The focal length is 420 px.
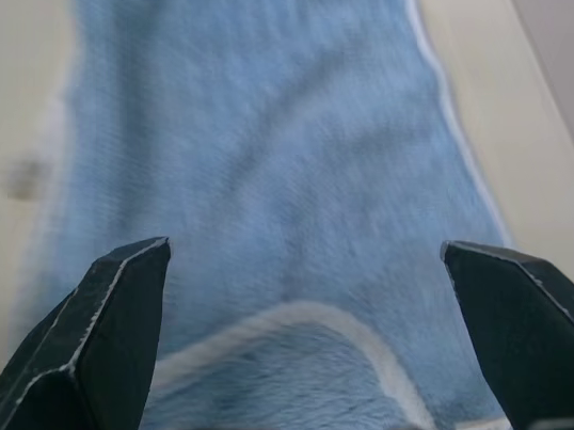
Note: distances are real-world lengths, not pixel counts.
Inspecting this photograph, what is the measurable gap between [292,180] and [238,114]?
40mm

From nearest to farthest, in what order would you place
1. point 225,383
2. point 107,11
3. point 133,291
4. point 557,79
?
1. point 133,291
2. point 225,383
3. point 107,11
4. point 557,79

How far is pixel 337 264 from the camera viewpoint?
0.587 ft

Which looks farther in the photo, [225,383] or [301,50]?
[301,50]

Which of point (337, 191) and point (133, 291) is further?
point (337, 191)

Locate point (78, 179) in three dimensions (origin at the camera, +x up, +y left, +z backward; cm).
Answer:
(1.4, 8.4, -16.5)

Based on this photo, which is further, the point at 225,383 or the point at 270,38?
the point at 270,38

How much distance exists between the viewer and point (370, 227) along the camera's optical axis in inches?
7.49

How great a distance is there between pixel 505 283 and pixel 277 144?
5.07 inches

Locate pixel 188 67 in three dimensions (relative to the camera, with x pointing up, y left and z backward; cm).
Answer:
(6.9, 4.6, -19.5)

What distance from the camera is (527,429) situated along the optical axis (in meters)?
0.076

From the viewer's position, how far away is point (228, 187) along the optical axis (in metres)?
0.178

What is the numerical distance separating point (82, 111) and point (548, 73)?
0.886 ft

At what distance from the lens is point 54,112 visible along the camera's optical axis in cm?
17.3

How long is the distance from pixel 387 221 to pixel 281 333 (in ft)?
0.236

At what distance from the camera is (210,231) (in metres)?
0.169

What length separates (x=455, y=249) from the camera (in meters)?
0.099

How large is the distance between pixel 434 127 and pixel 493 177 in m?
0.040

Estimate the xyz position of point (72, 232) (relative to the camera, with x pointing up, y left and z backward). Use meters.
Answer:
(-0.007, 0.082, -0.158)

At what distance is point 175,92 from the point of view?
0.189 meters

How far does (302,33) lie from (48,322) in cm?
19.9

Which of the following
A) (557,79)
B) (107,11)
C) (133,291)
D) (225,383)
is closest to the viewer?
(133,291)

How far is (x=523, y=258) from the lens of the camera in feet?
0.260
